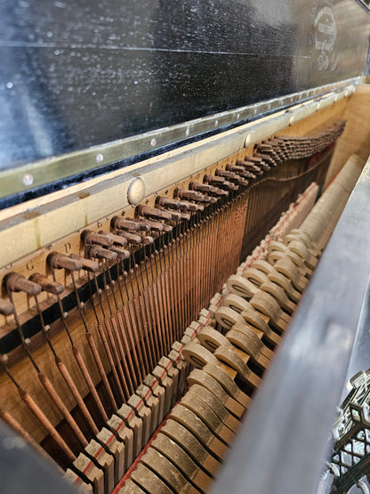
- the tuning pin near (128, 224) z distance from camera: 39.1 centimeters
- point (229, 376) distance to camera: 45.9 centimeters
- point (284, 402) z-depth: 22.0 centimeters
